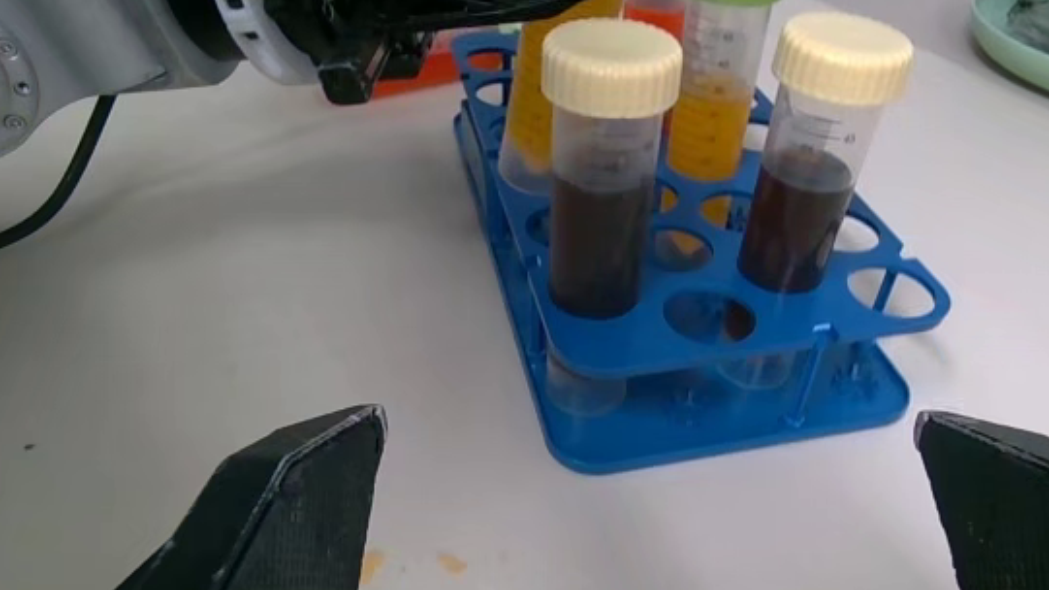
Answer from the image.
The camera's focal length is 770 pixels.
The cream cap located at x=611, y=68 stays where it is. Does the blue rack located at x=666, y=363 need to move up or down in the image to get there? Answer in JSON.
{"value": "up"}
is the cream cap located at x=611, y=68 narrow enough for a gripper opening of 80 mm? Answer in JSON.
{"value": true}
